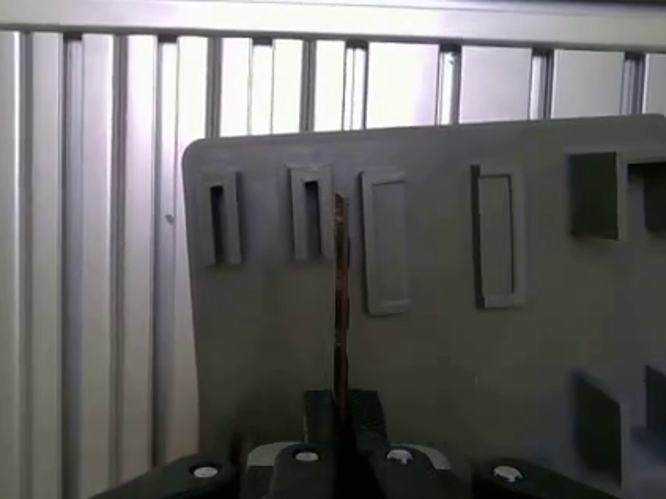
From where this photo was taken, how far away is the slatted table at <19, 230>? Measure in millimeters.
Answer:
approx. 256mm
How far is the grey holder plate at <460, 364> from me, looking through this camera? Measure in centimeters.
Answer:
approx. 27.0cm
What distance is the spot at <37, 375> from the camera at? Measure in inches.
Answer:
approx. 10.4in
